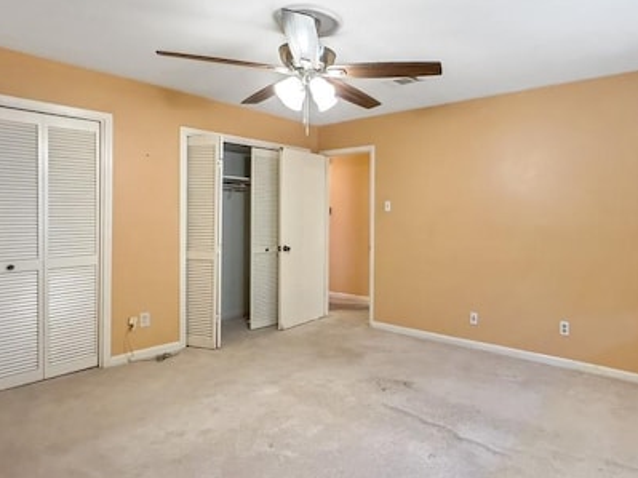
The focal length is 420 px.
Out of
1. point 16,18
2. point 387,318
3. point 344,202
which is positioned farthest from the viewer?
point 344,202

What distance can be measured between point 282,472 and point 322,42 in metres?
2.43

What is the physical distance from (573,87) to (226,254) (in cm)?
407

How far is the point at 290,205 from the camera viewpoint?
4.76 m

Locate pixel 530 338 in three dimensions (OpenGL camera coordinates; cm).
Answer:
(186, -86, -347)

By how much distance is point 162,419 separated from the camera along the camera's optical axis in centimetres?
280

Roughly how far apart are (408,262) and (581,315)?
1745 mm

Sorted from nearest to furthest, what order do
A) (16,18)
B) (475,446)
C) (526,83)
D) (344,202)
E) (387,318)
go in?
1. (475,446)
2. (16,18)
3. (526,83)
4. (387,318)
5. (344,202)

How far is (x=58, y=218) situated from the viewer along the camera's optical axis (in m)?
3.61

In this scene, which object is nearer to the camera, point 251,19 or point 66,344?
point 251,19

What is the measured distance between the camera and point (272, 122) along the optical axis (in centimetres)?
482

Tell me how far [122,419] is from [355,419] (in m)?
1.39

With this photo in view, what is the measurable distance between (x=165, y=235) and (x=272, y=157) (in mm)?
1398

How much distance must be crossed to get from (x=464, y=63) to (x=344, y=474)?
8.86 feet

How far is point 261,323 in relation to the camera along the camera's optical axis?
4872 mm

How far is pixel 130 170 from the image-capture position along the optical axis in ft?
12.8

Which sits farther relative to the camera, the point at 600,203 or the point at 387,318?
the point at 387,318

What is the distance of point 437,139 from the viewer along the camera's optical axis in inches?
161

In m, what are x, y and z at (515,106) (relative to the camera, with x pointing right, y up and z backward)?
(1.76, 1.18, -3.47)

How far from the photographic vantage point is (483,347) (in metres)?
3.79

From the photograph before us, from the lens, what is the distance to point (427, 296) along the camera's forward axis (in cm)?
423

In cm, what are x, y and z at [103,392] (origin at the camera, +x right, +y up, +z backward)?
(-143, -105, -329)
